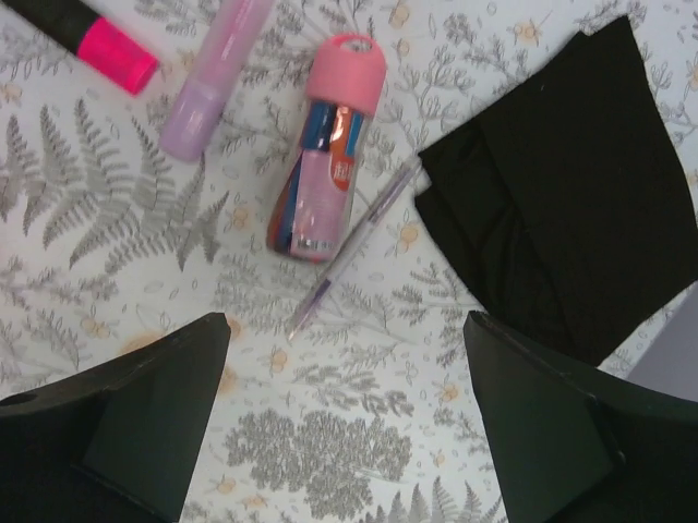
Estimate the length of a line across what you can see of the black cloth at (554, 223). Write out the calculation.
Physical span ≈ 18.3 cm
Edges: (469, 289), (668, 138)
Apparent span = sqrt((668 - 469)^2 + (289 - 138)^2) = 250 px
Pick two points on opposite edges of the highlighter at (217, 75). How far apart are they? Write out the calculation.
Physical span ≈ 2.5 cm
Edges: (193, 64), (234, 83)
Apparent span = sqrt((234 - 193)^2 + (83 - 64)^2) = 45 px
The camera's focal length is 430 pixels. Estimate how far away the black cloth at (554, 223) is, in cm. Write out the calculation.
Depth = focal length * physical span / apparent span = 430 * 18.3 / 250 = 31.5 cm
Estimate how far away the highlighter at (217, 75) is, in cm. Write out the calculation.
Depth = focal length * physical span / apparent span = 430 * 2.5 / 45 = 23.9 cm
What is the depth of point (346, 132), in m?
0.239
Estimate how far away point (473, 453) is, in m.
0.378
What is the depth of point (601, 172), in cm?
30.4
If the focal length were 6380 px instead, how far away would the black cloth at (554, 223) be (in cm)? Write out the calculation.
Depth = focal length * physical span / apparent span = 6380 * 18.3 / 250 = 467.0 cm
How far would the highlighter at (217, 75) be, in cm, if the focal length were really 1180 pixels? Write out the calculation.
Depth = focal length * physical span / apparent span = 1180 * 2.5 / 45 = 65.6 cm
